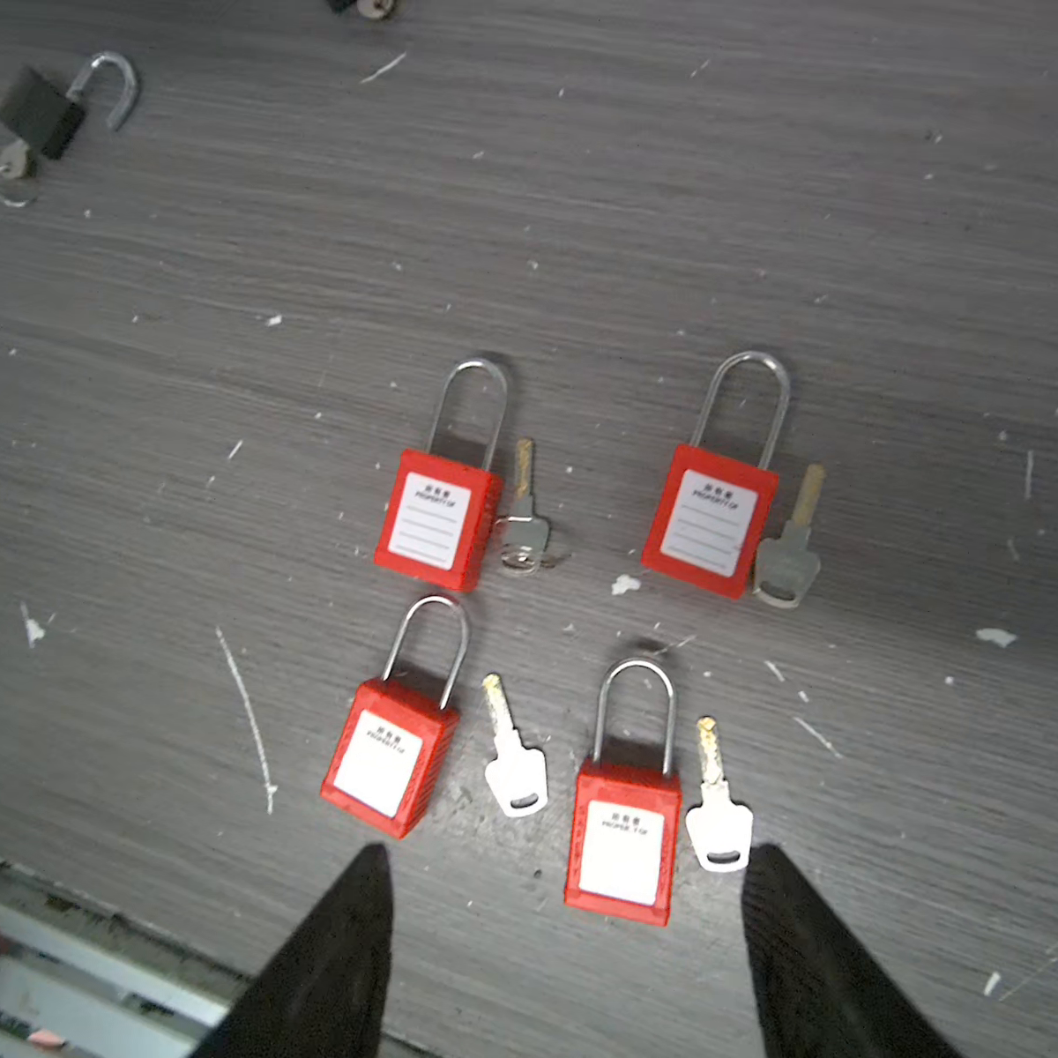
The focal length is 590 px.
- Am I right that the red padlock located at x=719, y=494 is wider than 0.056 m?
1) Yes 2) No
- 2
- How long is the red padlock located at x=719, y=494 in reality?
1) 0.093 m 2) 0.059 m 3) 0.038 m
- 1
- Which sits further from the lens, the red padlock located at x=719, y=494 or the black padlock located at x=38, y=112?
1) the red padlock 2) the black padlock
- 2
